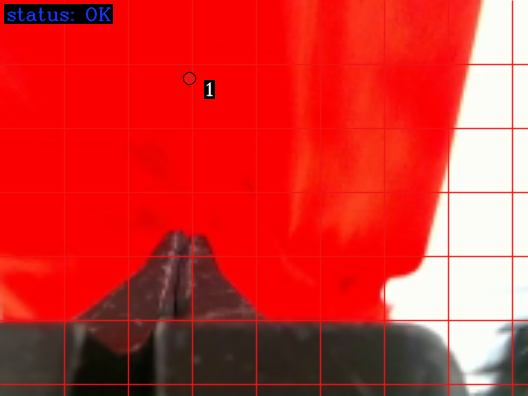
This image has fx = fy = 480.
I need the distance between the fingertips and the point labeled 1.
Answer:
5.4 cm
